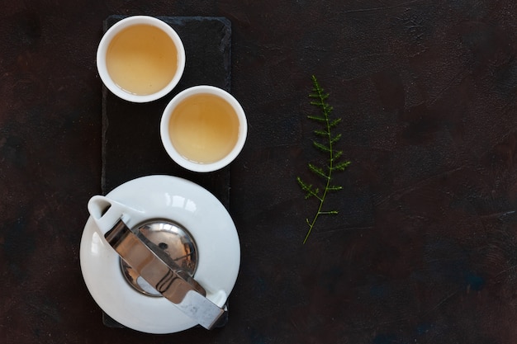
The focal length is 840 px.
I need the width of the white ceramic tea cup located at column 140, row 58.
78 mm
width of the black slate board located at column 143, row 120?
138 mm
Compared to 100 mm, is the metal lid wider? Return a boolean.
false
